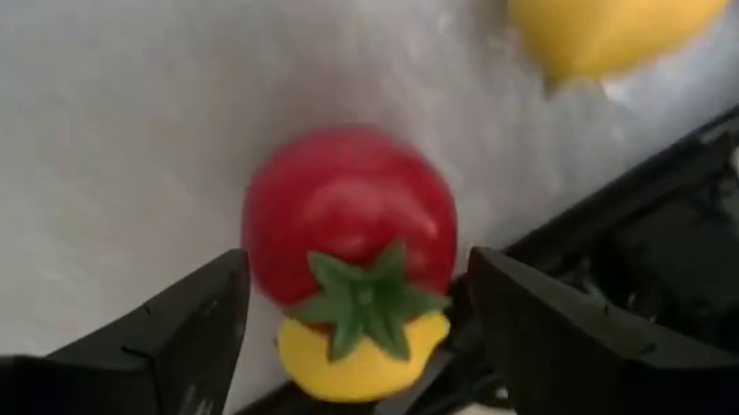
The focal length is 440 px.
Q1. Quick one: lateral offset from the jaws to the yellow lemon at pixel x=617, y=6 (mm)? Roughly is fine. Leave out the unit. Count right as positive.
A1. +59

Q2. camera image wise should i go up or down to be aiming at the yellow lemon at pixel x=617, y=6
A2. up

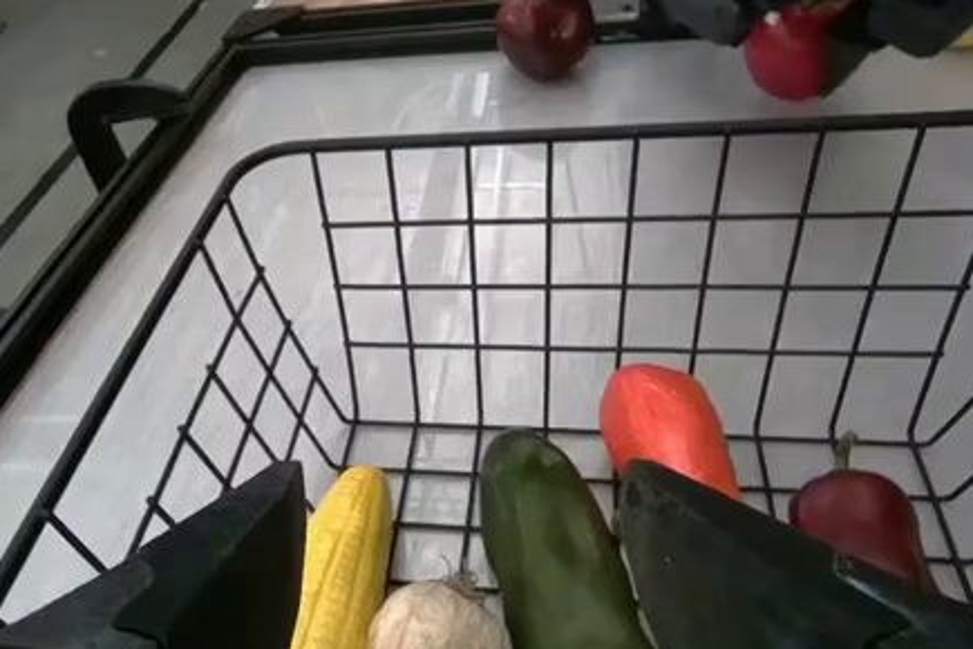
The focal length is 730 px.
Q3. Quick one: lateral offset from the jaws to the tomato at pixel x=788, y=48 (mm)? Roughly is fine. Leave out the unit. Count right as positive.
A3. +197

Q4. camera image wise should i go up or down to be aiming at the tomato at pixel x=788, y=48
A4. up

